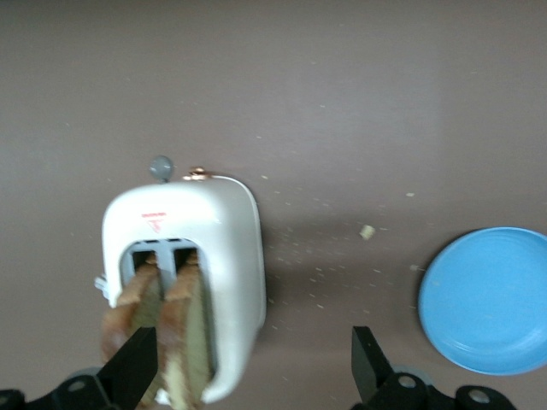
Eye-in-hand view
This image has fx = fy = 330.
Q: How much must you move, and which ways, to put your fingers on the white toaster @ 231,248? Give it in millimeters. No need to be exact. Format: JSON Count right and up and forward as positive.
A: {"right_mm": -32, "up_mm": 12, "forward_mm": 151}
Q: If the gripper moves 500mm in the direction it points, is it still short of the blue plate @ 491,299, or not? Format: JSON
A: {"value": false}
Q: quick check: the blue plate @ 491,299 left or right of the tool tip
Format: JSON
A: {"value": "right"}
